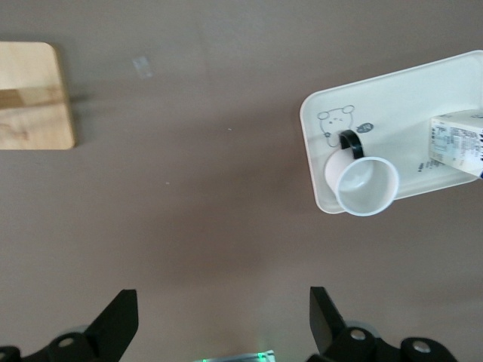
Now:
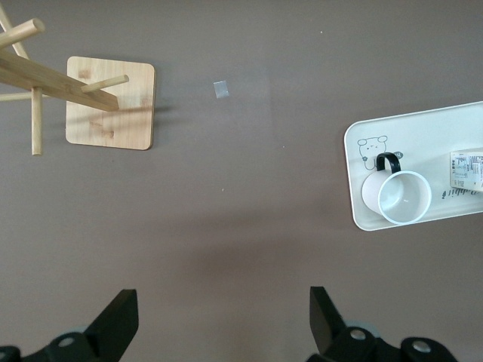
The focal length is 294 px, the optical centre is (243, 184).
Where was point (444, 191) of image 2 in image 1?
[422, 164]
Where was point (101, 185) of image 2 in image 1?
[32, 191]
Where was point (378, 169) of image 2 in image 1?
[343, 147]
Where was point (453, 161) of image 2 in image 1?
[433, 129]
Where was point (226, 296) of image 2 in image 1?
[189, 286]
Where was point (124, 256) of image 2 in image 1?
[77, 257]
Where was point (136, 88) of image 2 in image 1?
[38, 76]
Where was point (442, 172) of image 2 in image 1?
[420, 142]
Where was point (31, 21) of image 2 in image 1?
out of view
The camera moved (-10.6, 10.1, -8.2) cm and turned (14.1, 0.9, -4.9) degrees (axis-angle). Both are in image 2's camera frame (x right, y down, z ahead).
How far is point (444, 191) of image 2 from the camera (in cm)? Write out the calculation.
Match in image 1: (422, 164)
Lens distortion: small
With the camera's turn undone = (422, 164) rotated by (-14.1, -0.9, 4.9) degrees = (417, 252)
Shift in y = 252 - 191 = 61 px
Pixels from centre = 252 - 184 = 68 px
Depth = (focal length · move down - pixels from centre · move ahead) / shift = (294 · 10.1 - 68 · (-8.2)) / 61 = (2969.4 - (-557.6)) / 61 = 3527 / 61 = 57.8 cm
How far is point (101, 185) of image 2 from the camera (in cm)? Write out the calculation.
Match in image 1: (32, 191)
Lens distortion: small
With the camera's turn undone = (32, 191) rotated by (-14.1, -0.9, 4.9) degrees = (16, 246)
Shift in x = 16 - 101 = -85 px
Pixels from centre = 16 - 243 = -227 px
Depth = (focal length · move right - pixels from centre · move ahead) / shift = (294 · (-10.6) - (-227) · (-8.2)) / (-85) = (-3116.4 - 1861.4) / (-85) = -4977.8 / (-85) = 58.6 cm
